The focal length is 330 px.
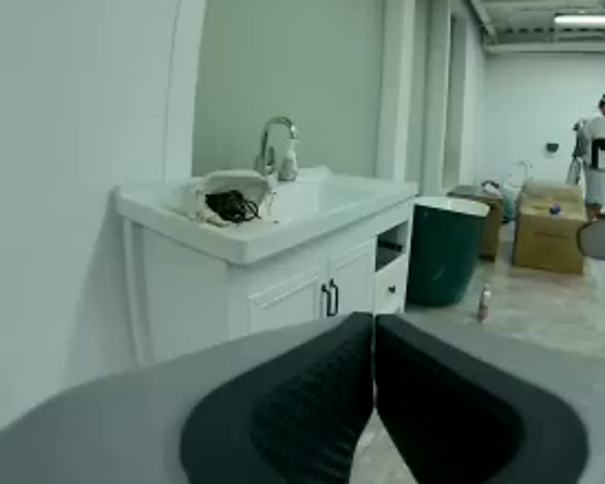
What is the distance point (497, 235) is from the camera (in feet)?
8.677

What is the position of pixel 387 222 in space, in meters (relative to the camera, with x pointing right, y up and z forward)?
(0.305, 0.066, 1.187)

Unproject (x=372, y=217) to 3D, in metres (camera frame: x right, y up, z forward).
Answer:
(0.224, 0.075, 1.075)

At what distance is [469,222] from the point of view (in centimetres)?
168.0

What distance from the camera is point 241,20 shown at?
1194 mm

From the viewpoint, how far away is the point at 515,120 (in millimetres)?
4129

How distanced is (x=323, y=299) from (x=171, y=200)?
52.2 centimetres

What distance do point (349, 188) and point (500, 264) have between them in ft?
6.641

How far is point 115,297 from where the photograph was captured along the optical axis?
3.230 ft

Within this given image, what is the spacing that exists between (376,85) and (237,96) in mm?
1291

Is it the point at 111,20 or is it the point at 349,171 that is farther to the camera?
the point at 349,171

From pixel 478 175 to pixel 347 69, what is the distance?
3.747 m

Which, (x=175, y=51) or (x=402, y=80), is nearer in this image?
(x=175, y=51)

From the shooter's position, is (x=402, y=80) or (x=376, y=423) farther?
(x=402, y=80)

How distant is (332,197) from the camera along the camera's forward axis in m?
1.376

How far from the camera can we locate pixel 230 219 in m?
0.795

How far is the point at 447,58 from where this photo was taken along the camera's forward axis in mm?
2811

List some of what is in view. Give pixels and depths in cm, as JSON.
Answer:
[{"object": "bag", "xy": [235, 195], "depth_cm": 82.6}]
